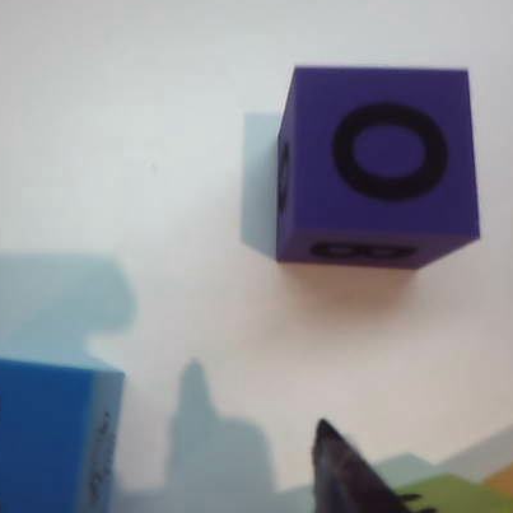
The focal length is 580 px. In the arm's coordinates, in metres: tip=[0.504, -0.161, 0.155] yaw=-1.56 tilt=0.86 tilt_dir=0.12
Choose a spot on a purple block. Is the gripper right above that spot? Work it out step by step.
Purple block: pixel (377, 163)
Spot straight below the gripper: (183, 430)
Gap right in the picture ≈ 0.060 m
Gap up in the picture ≈ 0.073 m
Picture right, in the arm's axes = (cos(yaw), sin(yaw)) = (cos(-1.56), sin(-1.56)) = (0.011, -1.000)
Picture up, in the arm's axes = (-sin(yaw), cos(yaw)) = (1.000, 0.011)
Move = gap right × picture right + gap up × picture up = 0.060 × (0.011, -1.000) + 0.073 × (1.000, 0.011) = (0.074, -0.059) m
New position = tip + move = (0.504, -0.161) + (0.074, -0.059) = (0.578, -0.220) m
Length of the move = √(0.074² + (-0.059)²) = 0.095 m
Lined up (within 0.02 m)? 0.095 ≥ 0.02, so no
